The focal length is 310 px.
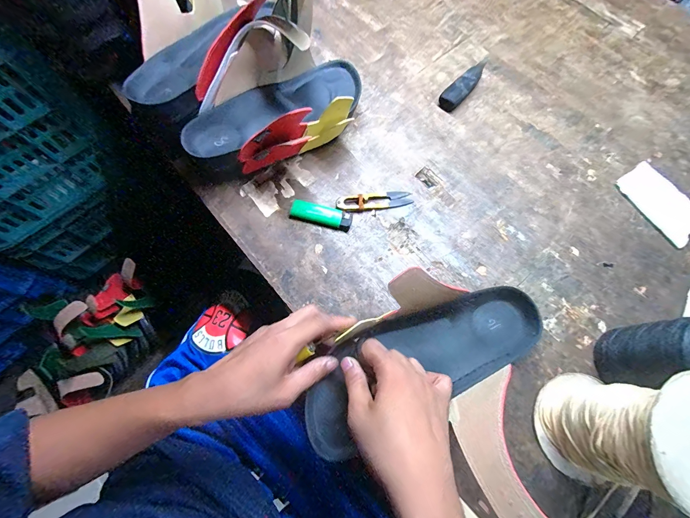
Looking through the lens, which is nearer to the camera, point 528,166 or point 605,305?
point 605,305

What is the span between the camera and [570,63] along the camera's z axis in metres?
0.50

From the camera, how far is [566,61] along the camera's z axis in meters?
0.50

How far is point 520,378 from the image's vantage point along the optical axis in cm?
34.5

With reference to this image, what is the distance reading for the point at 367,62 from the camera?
49.9 cm

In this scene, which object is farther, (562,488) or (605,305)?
(605,305)

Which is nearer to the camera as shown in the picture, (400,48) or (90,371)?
(400,48)

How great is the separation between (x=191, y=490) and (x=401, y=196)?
45.0 cm

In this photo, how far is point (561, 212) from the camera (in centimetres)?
41.4

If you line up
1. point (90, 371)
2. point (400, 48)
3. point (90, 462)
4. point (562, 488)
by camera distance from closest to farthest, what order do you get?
point (90, 462), point (562, 488), point (400, 48), point (90, 371)

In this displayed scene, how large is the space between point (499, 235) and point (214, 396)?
377 millimetres

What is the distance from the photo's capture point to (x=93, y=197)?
0.66 m

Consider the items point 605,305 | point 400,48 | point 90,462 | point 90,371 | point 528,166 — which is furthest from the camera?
point 90,371

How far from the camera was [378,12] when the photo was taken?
1.755 ft

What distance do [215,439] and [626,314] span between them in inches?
21.33

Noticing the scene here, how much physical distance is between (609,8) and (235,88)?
646 mm

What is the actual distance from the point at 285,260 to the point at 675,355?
1.274ft

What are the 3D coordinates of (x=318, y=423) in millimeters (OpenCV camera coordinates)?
(-27, 166, 312)

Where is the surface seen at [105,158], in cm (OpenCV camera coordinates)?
(-49.0, -20.5, 63.2)

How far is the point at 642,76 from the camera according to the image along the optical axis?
485mm

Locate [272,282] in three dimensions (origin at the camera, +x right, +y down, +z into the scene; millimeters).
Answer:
(-89, 29, 378)

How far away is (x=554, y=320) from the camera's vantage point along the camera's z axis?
0.37m

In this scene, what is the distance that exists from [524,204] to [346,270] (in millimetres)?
260
